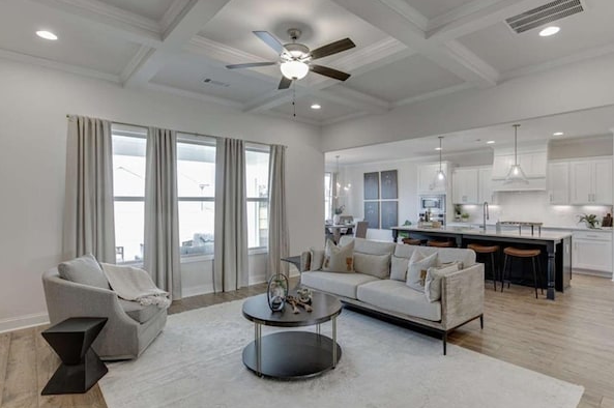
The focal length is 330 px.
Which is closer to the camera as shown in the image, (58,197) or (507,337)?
(507,337)

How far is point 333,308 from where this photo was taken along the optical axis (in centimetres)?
306

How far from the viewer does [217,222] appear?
5.60 m

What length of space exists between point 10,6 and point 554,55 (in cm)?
551

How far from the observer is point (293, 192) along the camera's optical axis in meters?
6.66

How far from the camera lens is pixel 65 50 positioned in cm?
384

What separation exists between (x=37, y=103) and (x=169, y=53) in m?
1.91

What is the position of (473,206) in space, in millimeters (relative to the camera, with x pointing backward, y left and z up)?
(-8894, -4477, -67)

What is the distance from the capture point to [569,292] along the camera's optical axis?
5336 millimetres

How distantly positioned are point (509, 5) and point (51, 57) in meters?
4.88

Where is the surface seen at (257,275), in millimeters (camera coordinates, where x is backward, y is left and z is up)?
(-6197, 911, -1324)

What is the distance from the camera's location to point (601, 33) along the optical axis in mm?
3280

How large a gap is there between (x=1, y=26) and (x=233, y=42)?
87.5 inches

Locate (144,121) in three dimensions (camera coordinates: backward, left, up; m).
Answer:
(-4.93, 2.37, 1.20)

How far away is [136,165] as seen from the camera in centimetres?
499

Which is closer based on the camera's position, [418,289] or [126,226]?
[418,289]

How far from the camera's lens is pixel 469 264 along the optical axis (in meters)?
3.77

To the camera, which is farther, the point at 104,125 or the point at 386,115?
the point at 386,115

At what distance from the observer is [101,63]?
420 centimetres

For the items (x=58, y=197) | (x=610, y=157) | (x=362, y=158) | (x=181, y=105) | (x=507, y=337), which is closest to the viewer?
(x=507, y=337)

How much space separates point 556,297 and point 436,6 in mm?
4665

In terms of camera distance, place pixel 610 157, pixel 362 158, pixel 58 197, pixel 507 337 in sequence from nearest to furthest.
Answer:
pixel 507 337 → pixel 58 197 → pixel 610 157 → pixel 362 158

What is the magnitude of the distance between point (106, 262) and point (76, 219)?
2.18 ft
